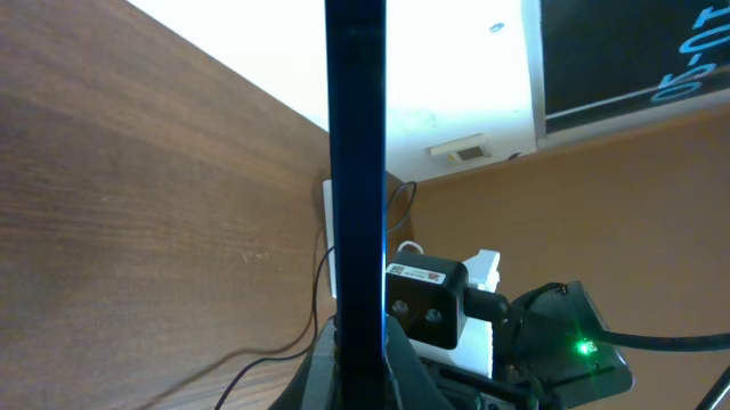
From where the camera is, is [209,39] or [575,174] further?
[575,174]

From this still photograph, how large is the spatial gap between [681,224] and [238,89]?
0.892 m

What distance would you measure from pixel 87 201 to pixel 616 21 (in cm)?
70.1

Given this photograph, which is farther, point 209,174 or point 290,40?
point 290,40

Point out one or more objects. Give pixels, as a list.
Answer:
- phone (355,171)

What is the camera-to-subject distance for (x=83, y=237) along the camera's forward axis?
0.295 meters

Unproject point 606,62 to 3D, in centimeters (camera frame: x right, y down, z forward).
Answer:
(41.8, -25.1, 63.8)

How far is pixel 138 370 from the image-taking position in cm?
31.2

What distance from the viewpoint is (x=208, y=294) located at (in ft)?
1.285

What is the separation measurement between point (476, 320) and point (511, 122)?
0.646 metres

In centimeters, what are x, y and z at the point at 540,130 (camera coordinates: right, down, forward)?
(40.2, -17.5, 85.2)

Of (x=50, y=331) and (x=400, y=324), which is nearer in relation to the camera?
(x=400, y=324)

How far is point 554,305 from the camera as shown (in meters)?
0.242

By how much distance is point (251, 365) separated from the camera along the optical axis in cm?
42.3

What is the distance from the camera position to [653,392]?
72.6 centimetres

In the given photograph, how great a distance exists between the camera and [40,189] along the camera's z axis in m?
0.275

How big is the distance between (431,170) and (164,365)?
77.2cm

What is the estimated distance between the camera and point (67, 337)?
0.272m
